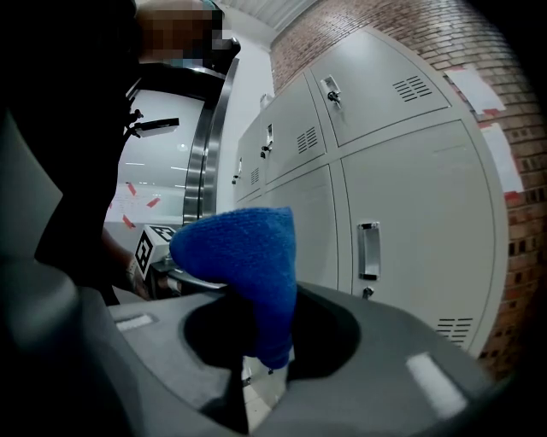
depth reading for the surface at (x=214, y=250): 6 cm
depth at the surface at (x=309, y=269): 30 cm
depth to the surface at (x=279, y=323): 7 cm
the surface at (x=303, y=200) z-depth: 34 cm
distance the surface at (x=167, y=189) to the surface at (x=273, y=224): 99 cm
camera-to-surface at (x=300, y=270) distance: 33 cm
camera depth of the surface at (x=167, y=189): 71 cm
